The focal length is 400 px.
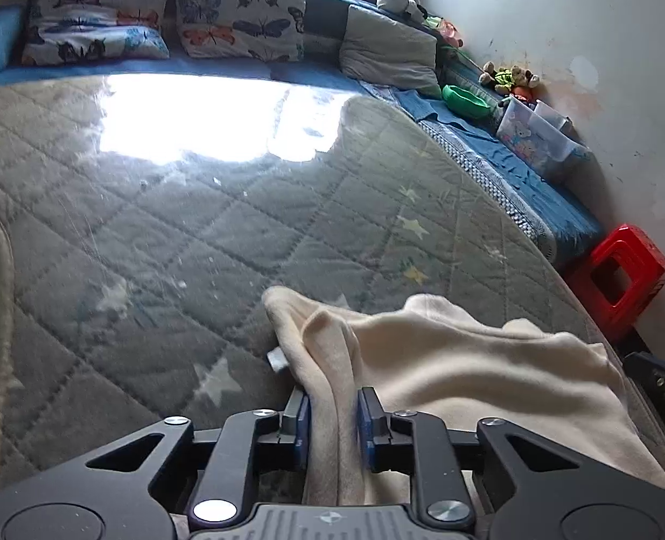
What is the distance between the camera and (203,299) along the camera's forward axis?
0.200m

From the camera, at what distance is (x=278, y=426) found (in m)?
0.103

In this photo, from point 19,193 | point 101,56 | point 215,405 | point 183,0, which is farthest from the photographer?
point 183,0

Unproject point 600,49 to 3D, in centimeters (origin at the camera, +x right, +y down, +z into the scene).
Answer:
(131.0, -112.0, 139.6)

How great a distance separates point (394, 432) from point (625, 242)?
5.219 ft

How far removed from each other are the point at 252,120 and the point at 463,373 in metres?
0.306

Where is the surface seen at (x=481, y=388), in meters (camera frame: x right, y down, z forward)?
(0.075, 0.058, 0.182)

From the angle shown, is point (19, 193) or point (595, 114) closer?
point (19, 193)

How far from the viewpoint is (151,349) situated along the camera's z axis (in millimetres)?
168

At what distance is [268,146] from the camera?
1.112 feet

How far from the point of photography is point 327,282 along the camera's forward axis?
242mm

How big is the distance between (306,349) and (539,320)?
0.227 m

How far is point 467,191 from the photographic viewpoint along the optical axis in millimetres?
421

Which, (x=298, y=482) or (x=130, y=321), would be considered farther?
(x=130, y=321)

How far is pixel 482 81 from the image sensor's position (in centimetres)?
188.2

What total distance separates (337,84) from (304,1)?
1.571 feet

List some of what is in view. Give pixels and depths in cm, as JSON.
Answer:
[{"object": "red stool", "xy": [622, 275], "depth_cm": 131.3}, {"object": "blue sofa", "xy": [518, 179], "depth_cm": 146.1}, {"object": "cream garment", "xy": [464, 367], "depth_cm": 18.3}, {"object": "grey quilted table cover", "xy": [180, 222], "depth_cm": 23.5}]

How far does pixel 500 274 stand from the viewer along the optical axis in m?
0.324
